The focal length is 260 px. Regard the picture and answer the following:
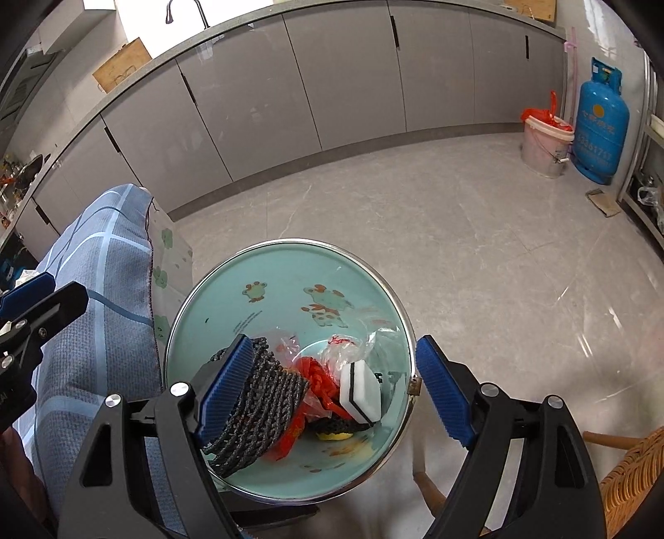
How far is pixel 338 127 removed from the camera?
0.968 m

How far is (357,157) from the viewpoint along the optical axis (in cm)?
109.2

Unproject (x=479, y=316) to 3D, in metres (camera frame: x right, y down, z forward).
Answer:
(0.362, 0.107, 0.552)

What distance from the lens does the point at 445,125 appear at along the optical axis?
1014mm

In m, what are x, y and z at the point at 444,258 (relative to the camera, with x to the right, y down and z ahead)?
(0.318, -0.041, 0.681)

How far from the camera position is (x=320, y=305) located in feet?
1.031

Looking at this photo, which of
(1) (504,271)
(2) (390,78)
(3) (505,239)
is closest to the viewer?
(1) (504,271)

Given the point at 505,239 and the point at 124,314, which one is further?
the point at 505,239

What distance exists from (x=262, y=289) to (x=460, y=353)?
467 millimetres

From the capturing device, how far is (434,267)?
2.200 feet

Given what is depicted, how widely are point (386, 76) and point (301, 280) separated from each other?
1.004 metres

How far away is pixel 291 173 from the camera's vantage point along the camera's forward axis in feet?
3.638

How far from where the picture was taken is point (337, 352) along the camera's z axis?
329mm

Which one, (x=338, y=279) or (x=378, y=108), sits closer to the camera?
(x=338, y=279)

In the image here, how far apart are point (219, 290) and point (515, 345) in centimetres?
61.9

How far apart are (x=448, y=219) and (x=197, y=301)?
767 mm

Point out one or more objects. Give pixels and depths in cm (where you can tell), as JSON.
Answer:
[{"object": "wicker chair", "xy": [631, 467]}, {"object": "dark braided rope coil", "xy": [265, 397]}, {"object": "red plastic bag", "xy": [316, 373]}, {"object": "white-and-black sponge", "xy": [362, 389]}, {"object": "teal enamel basin", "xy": [285, 265], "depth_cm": 25.1}]

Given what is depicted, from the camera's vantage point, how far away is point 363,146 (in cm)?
106.0
